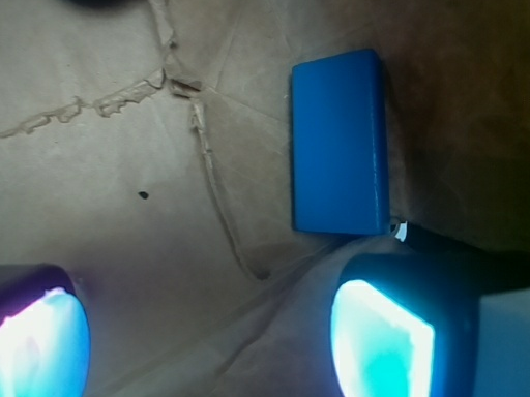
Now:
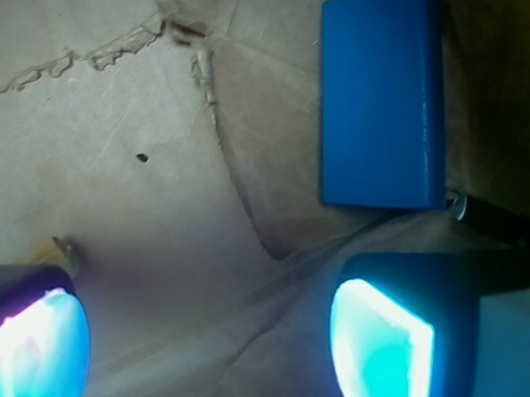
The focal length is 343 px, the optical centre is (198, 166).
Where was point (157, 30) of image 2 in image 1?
[159, 84]
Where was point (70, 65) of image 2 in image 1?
[79, 112]
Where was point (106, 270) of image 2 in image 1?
[111, 298]
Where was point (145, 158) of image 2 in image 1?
[146, 195]
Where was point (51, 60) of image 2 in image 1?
[60, 107]
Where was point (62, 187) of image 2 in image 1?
[69, 223]
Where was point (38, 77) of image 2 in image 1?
[48, 121]
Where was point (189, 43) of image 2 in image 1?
[188, 98]
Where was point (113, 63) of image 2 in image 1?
[118, 111]
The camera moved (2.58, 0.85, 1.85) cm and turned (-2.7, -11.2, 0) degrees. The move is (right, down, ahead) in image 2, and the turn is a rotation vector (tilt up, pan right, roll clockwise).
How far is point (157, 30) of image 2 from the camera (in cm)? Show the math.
Match in image 1: (159, 84)
Lens distortion: small
Without the rotation = (159, 84) rotated by (2.7, 11.2, 0) degrees = (226, 67)
Disparity in x = 226 - 157 = 69 px
Pixels from centre = 226 - 198 = 28 px
Depth = (focal length · move right - pixels from centre · move ahead) / disparity = (343 · 2.58 - 28 · 1.85) / 69 = (884.94 - 51.8) / 69 = 833.14 / 69 = 12.1 cm
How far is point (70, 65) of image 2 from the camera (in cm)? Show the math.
Match in image 1: (79, 112)
Lens distortion: small
Without the rotation = (79, 112) rotated by (2.7, 11.2, 0) degrees = (150, 98)
Disparity in x = 150 - 70 = 80 px
Pixels from centre = 150 - 198 = -48 px
Depth = (focal length · move right - pixels from centre · move ahead) / disparity = (343 · 2.58 - (-48) · 1.85) / 80 = (884.94 - (-88.8)) / 80 = 973.74 / 80 = 12.2 cm
